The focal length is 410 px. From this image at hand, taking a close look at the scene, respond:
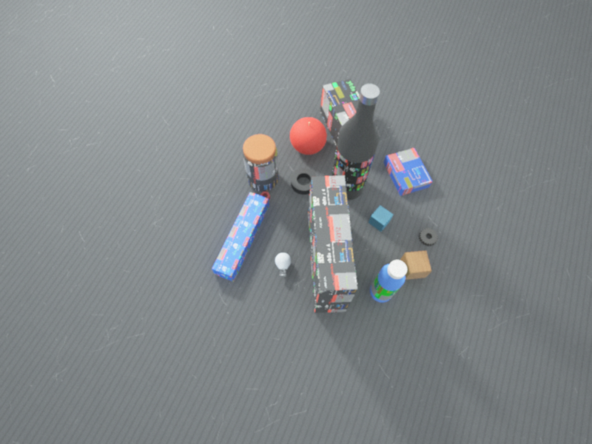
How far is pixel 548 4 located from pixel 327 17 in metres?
0.657

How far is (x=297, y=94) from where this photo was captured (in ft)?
3.418

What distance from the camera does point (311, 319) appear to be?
31.45 inches

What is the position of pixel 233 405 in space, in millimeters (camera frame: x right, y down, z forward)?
(-112, 329, 732)

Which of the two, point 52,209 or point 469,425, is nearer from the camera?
point 469,425

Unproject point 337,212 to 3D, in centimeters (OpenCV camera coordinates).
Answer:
(7.4, -1.6, 71.8)

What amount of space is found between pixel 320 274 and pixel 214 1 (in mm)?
935

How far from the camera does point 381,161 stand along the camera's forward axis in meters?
0.957

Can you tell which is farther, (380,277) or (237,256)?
(237,256)

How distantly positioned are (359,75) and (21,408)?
40.66 inches

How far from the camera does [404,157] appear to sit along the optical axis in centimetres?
92.9

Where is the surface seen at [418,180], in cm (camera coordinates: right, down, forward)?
(27.2, -9.3, 90.5)

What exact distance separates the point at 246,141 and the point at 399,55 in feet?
1.807

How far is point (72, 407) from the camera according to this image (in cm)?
72.8

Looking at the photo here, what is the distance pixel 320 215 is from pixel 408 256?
21.9 cm

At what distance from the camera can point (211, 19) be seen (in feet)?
3.790

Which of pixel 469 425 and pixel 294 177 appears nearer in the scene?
pixel 469 425

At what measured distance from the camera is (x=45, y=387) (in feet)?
2.433

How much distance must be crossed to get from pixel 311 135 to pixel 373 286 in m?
0.353

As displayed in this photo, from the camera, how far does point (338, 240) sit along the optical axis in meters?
0.696

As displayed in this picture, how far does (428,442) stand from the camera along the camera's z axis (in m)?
0.710
